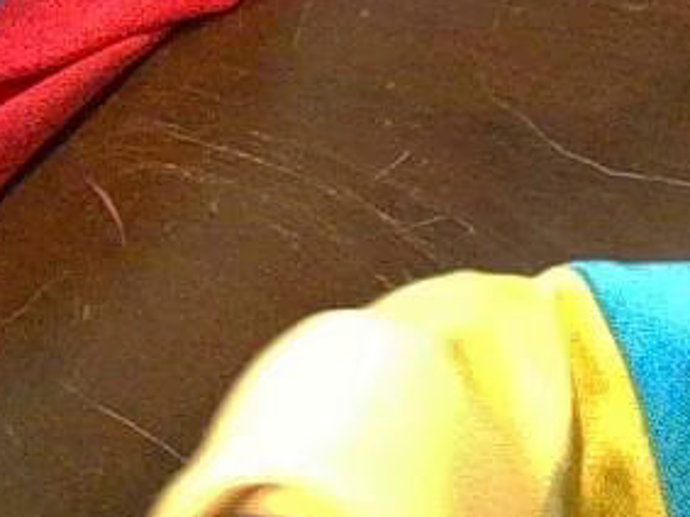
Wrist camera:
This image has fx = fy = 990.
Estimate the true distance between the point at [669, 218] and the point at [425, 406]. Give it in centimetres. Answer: ~15.2 centimetres
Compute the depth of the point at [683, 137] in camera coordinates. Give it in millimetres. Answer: ~227 millimetres
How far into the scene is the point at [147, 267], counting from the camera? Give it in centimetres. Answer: ~28.7 centimetres
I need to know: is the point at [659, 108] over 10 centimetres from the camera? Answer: yes
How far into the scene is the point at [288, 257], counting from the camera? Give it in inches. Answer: ~10.4 inches
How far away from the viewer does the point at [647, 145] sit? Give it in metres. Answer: ~0.231 metres
